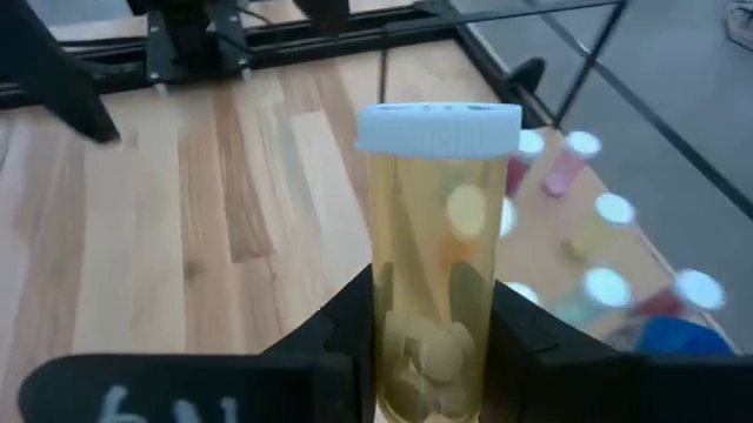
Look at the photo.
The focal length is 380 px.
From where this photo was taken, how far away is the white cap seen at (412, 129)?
About 6.4 cm from the camera.

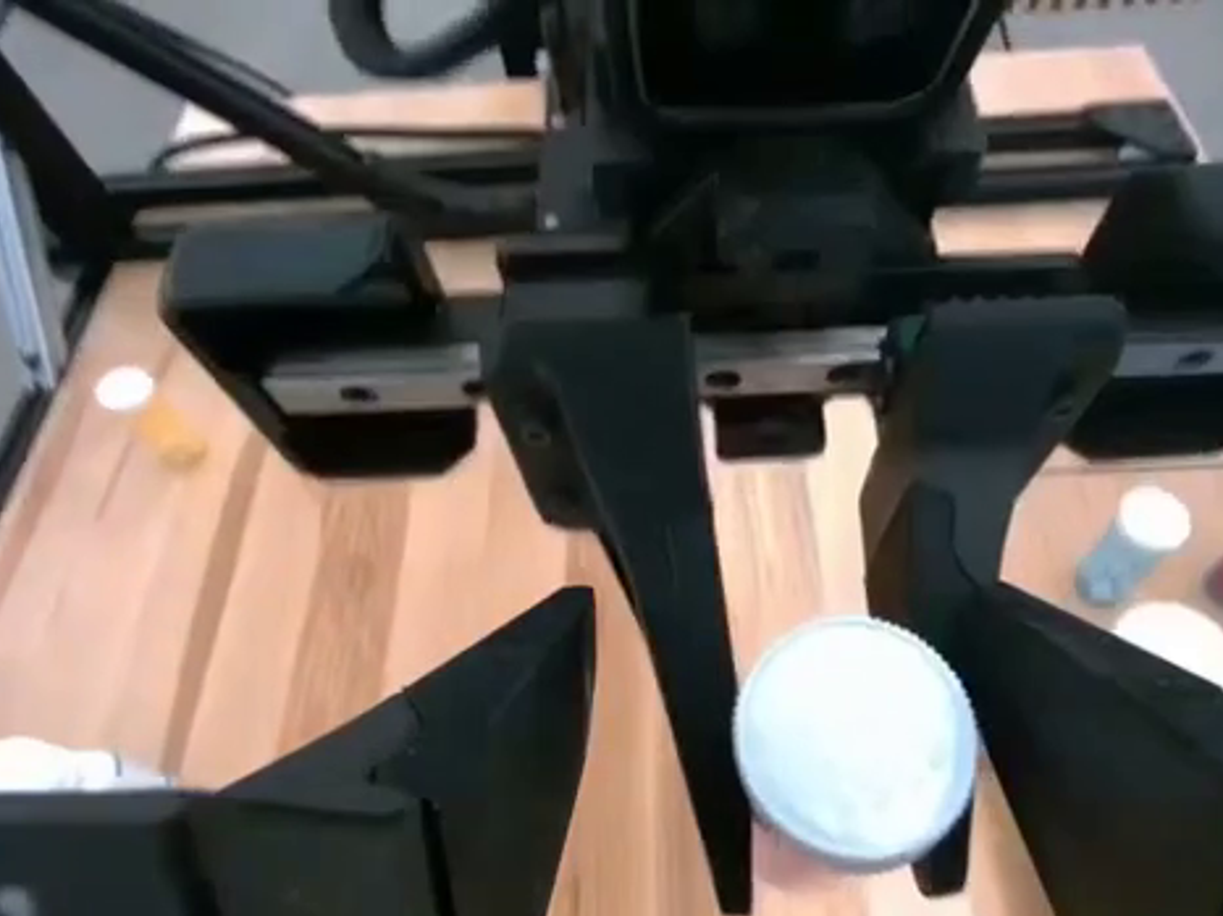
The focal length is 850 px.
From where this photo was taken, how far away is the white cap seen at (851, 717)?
About 9.4 cm from the camera.

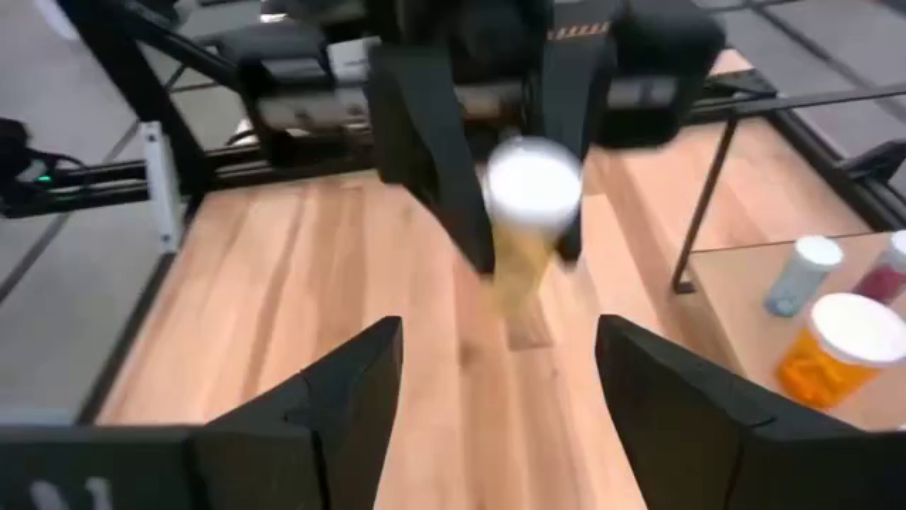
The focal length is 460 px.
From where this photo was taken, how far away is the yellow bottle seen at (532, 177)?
About 13.0 cm from the camera.

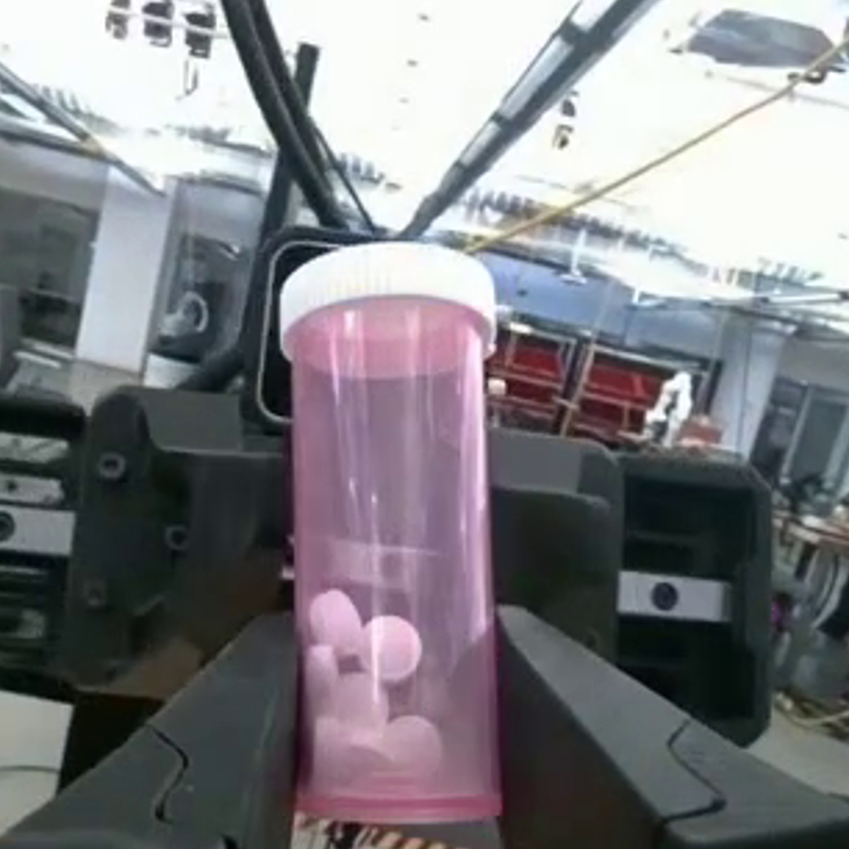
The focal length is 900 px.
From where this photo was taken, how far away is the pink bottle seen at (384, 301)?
About 10.3 cm from the camera.

